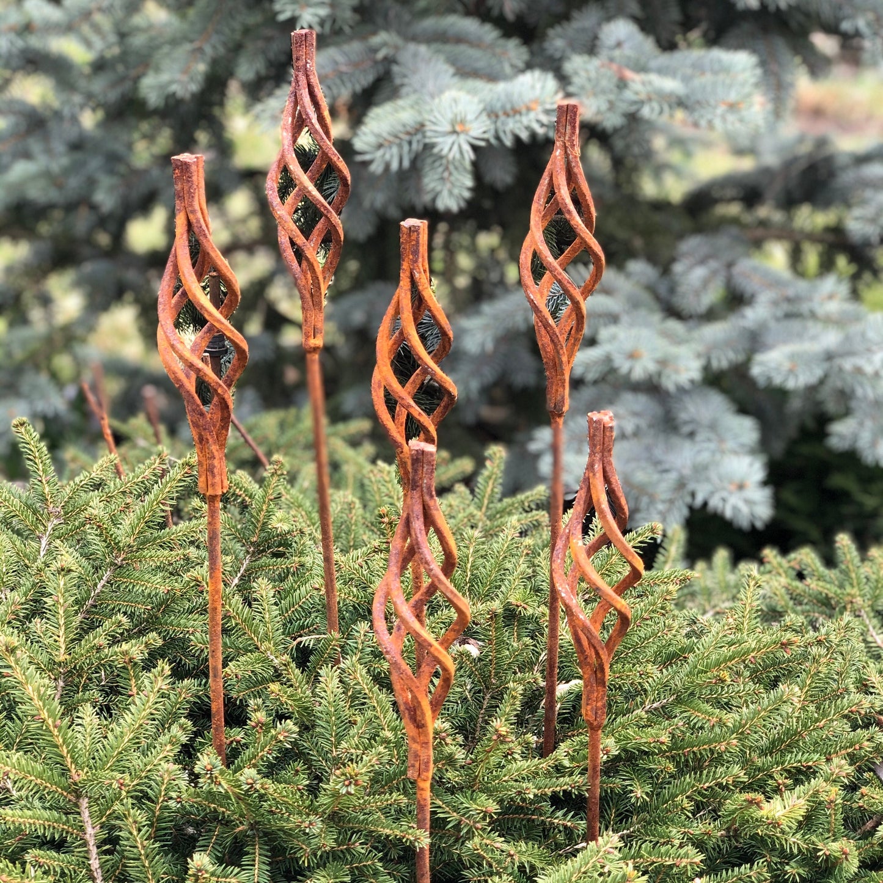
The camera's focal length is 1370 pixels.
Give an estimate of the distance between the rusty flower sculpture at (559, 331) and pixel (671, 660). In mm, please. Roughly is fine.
About 218 millimeters.
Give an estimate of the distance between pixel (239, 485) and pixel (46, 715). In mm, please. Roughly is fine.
About 241 millimeters.
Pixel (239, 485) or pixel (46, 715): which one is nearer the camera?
That's pixel (46, 715).
